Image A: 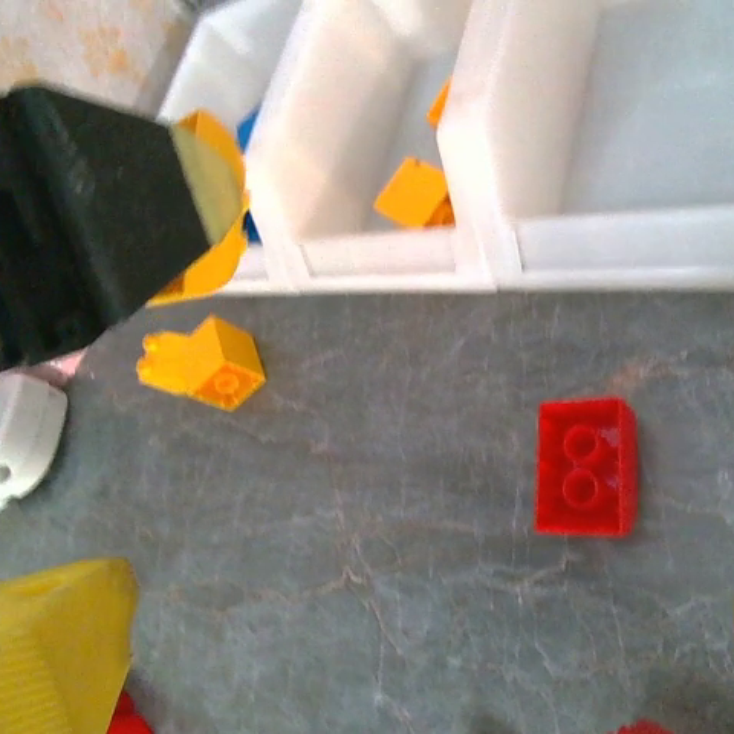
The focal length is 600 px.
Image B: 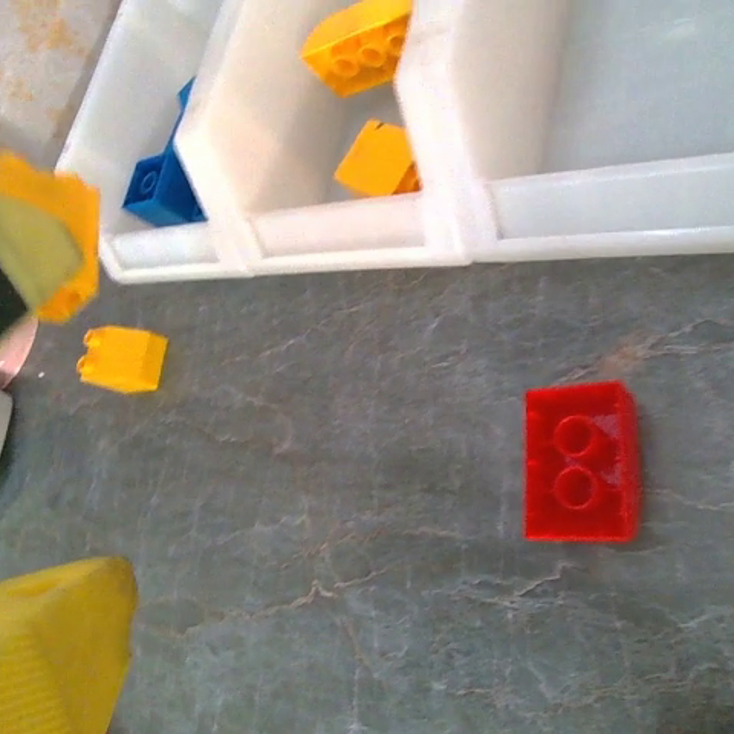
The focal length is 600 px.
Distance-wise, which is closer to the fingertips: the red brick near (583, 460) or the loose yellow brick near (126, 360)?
The red brick

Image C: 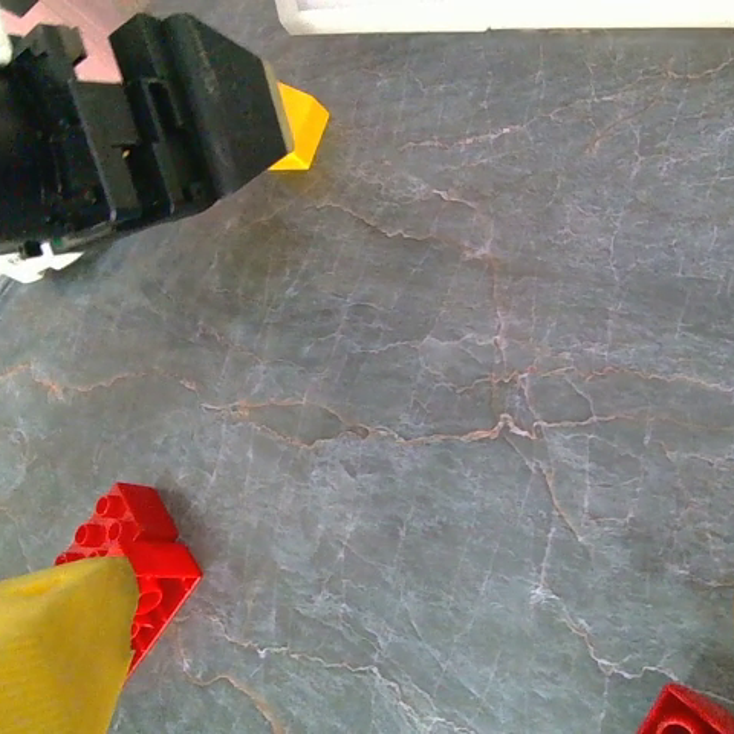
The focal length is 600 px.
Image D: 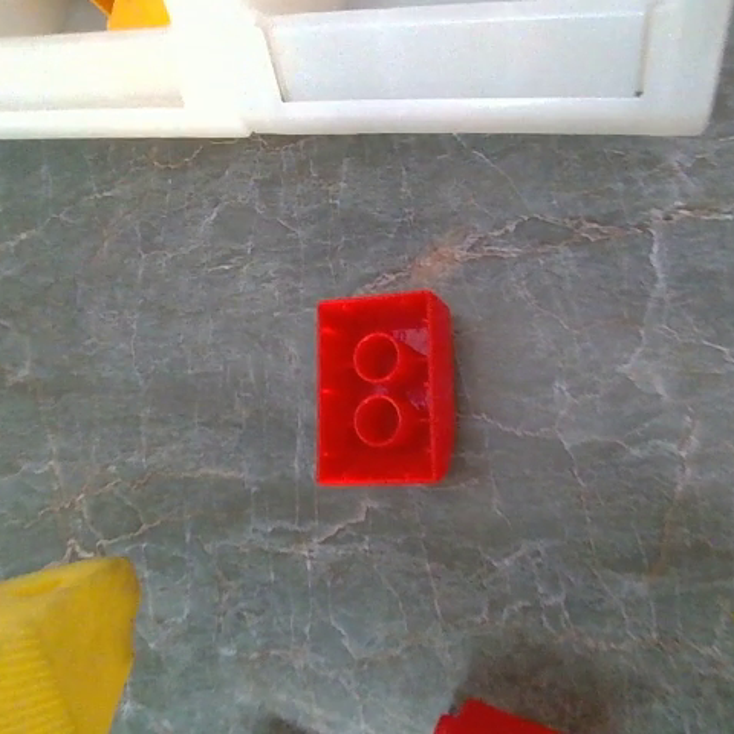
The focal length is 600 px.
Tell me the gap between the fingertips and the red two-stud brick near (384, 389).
70 millimetres

